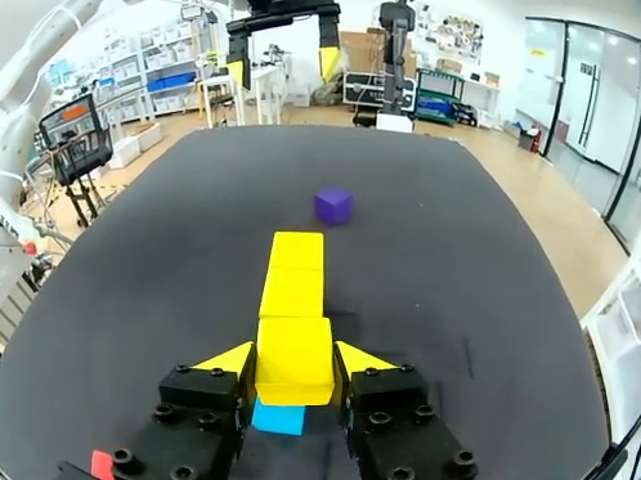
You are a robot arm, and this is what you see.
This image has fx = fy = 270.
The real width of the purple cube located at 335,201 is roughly 4.2cm.
